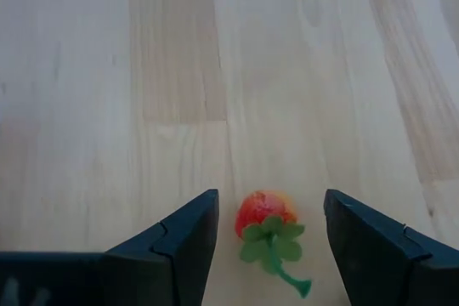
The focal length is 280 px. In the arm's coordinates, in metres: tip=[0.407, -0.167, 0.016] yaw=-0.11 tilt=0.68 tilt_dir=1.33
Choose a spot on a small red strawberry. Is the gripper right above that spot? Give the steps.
Small red strawberry: at (263, 212)
Spot straight below the gripper: (265, 205)
Gap right in the picture: about -0.001 m
Gap up in the picture: about -0.003 m
Picture right, in the arm's axes = (cos(yaw), sin(yaw)) = (cos(-0.11), sin(-0.11)) = (0.994, -0.110)
Picture up, in the arm's axes = (-sin(yaw), cos(yaw)) = (0.110, 0.994)
Move = gap right * picture right + gap up * picture up = -0.001 * (0.994, -0.110) + (-0.003) * (0.110, 0.994) = (-0.001, -0.003) m
Target = tip + move = (0.407, -0.167) + (-0.001, -0.003) = (0.406, -0.170) m
Length of the move = sqrt((-0.001)^2 + (-0.003)^2) = 0.003 m
Lined up (within 0.02 m)? 0.003 < 0.02, so yes
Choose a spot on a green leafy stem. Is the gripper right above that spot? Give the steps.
Green leafy stem: at (274, 249)
Spot straight below the gripper: (265, 205)
Gap right in the picture: about 0.004 m
Gap up in the picture: about -0.018 m
Picture right, in the arm's axes = (cos(yaw), sin(yaw)) = (cos(-0.11), sin(-0.11)) = (0.994, -0.110)
Picture up, in the arm's axes = (-sin(yaw), cos(yaw)) = (0.110, 0.994)
Move = gap right * picture right + gap up * picture up = 0.004 * (0.994, -0.110) + (-0.018) * (0.110, 0.994) = (0.002, -0.018) m
Target = tip + move = (0.407, -0.167) + (0.002, -0.018) = (0.409, -0.185) m
Length of the move = sqrt(0.002^2 + (-0.018)^2) = 0.018 m
Lined up (within 0.02 m)? 0.018 < 0.02, so yes
